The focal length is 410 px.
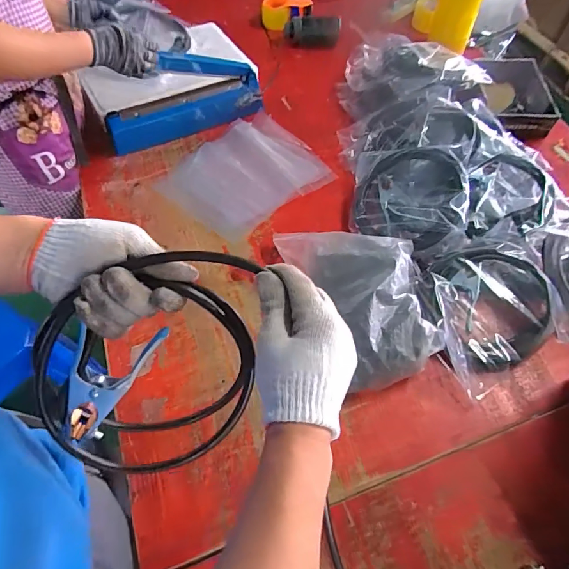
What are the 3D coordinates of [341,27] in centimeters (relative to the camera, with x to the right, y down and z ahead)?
(17.5, -79.2, 125.5)

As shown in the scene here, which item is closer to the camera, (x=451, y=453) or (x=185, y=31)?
(x=451, y=453)

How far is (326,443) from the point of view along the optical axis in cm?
32.0

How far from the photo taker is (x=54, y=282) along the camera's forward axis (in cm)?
36.0

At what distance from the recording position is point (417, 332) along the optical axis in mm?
674

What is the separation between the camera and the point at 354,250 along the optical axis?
28.95 inches

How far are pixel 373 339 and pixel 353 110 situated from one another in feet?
2.26

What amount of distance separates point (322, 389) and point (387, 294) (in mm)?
391

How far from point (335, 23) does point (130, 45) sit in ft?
2.34

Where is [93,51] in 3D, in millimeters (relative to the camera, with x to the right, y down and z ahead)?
(-338, -413, 720)

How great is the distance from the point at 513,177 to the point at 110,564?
973 mm

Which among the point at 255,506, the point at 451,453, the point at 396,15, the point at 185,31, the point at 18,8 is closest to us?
the point at 255,506

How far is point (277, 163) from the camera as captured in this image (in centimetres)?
98.4

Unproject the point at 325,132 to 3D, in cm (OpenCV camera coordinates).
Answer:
(11.2, -41.3, 110.1)

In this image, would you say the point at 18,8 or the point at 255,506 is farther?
the point at 18,8

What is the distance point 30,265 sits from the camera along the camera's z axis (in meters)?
0.36

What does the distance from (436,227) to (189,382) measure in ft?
1.78

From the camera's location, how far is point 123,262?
363 mm

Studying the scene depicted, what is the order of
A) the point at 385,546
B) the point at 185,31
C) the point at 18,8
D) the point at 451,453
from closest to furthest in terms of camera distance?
1. the point at 385,546
2. the point at 451,453
3. the point at 18,8
4. the point at 185,31

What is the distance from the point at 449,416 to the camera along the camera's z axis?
682 millimetres

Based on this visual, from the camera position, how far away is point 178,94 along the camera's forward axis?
39.85 inches

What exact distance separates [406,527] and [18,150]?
38.03 inches

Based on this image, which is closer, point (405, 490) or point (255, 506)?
point (255, 506)
